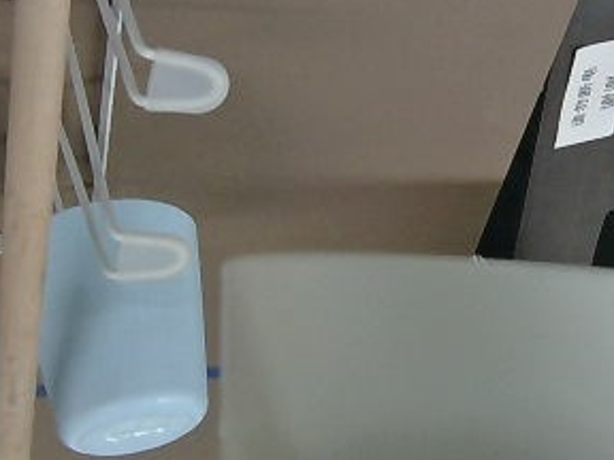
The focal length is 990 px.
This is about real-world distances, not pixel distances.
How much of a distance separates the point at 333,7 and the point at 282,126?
0.235ft

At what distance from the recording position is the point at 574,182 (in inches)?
27.41

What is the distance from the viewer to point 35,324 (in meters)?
0.313

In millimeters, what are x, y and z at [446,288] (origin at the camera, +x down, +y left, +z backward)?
(7, -16, -110)

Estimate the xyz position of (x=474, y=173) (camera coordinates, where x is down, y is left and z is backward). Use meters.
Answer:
(-0.035, -0.103, -0.600)

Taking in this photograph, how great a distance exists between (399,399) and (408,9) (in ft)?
1.377

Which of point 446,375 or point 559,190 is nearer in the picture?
point 446,375

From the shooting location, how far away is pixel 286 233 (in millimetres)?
574

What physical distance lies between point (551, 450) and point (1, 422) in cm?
26.4

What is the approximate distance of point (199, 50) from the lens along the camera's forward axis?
0.477 metres

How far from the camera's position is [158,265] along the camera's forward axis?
0.335 metres

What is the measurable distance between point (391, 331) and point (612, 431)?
2.6cm

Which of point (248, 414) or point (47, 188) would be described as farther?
point (47, 188)

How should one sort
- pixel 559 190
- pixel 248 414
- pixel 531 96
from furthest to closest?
pixel 559 190 > pixel 531 96 > pixel 248 414

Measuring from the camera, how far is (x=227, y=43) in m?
0.480

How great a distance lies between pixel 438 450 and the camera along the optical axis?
10.9 centimetres

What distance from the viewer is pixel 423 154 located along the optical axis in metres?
0.574

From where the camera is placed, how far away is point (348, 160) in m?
0.557

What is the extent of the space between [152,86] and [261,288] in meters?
0.189

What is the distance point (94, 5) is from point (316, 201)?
7.13 inches

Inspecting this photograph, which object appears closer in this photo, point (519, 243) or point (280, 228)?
point (280, 228)

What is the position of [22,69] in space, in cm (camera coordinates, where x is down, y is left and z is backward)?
(-4.2, 7.4, -26.0)

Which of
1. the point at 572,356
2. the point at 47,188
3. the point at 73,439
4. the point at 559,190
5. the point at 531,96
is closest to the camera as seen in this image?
the point at 572,356
